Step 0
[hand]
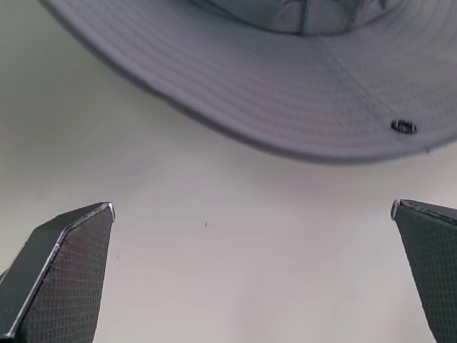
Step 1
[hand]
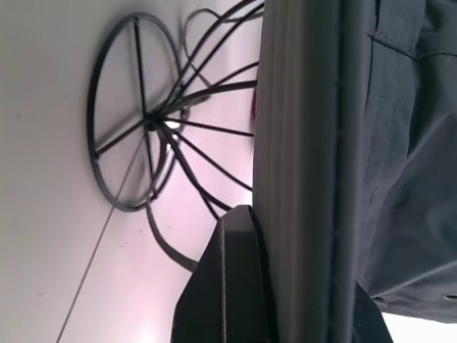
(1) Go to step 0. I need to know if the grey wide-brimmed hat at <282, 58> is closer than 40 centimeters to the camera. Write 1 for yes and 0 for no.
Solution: 1
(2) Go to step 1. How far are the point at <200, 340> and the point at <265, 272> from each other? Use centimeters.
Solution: ~1.6 centimeters
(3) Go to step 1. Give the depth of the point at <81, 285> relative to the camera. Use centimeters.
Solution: ~23.6 centimeters
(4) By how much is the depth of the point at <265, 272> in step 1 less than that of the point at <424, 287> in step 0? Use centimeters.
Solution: 2.4 centimeters
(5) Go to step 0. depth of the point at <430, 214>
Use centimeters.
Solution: ~9.0 centimeters
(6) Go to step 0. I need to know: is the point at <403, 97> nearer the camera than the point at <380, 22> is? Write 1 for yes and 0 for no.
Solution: 1
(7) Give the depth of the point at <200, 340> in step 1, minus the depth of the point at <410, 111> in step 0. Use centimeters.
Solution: -11.8 centimeters
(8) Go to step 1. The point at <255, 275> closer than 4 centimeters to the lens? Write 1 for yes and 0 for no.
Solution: 0
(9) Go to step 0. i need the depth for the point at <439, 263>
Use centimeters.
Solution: ~8.6 centimeters
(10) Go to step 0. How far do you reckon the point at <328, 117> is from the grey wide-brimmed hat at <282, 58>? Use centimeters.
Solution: ~3.6 centimeters
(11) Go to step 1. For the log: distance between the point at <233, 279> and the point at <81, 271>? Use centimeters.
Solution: ~19.5 centimeters
